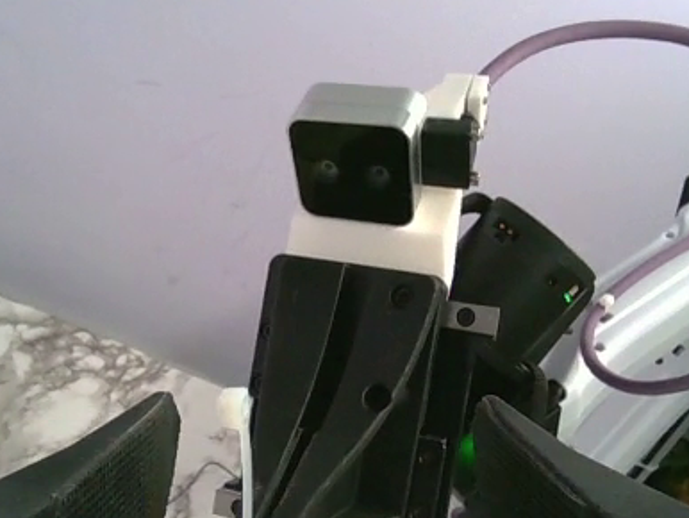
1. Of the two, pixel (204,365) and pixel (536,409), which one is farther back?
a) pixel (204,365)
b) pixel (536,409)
a)
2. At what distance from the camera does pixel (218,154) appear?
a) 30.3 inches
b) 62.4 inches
a)
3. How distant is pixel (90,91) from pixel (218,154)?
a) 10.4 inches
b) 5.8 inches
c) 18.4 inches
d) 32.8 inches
b)
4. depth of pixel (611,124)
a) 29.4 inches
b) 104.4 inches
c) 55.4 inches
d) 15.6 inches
a)
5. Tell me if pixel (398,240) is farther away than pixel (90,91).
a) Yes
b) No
b)
